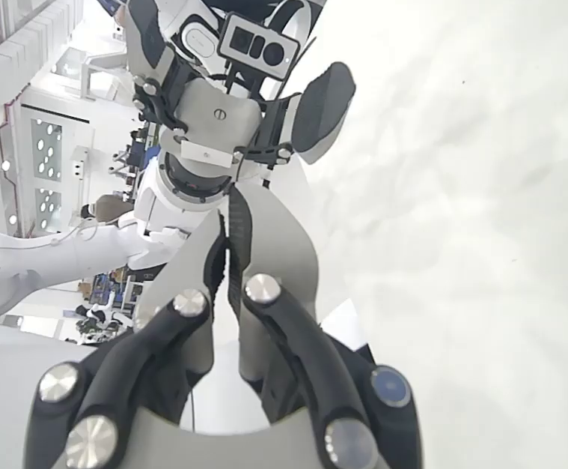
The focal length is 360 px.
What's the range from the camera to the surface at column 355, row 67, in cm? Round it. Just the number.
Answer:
41
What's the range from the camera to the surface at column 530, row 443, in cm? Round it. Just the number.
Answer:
21
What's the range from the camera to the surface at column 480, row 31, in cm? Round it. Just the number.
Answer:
27
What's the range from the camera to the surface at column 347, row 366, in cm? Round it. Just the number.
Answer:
8
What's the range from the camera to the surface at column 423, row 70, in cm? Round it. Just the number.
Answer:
32
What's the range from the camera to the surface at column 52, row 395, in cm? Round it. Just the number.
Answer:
6
